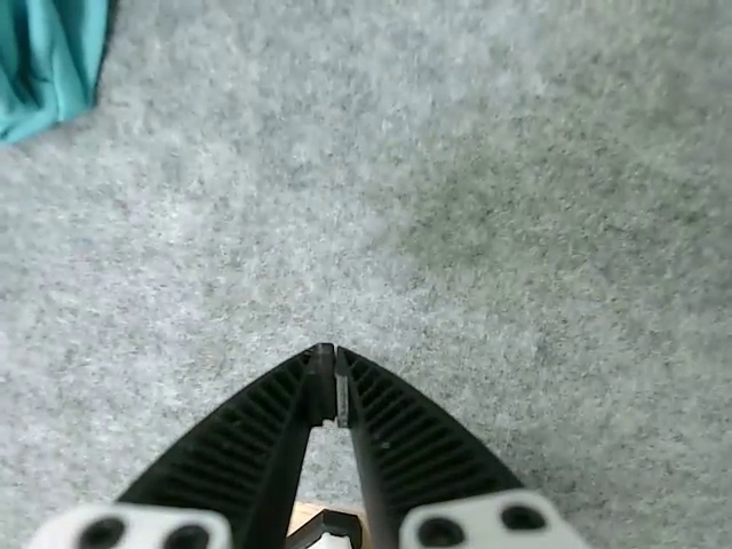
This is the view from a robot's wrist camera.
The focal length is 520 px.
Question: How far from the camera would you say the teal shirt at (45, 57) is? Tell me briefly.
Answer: Roughly 4.8 in from the viewpoint.

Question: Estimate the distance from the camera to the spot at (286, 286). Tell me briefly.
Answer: 6.2 in or so.

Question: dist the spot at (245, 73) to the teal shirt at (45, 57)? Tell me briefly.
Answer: It's about 1.8 in.

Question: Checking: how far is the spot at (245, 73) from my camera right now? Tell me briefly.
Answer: 5.3 in or so.

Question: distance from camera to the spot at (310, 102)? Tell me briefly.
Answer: 5.4 in or so.

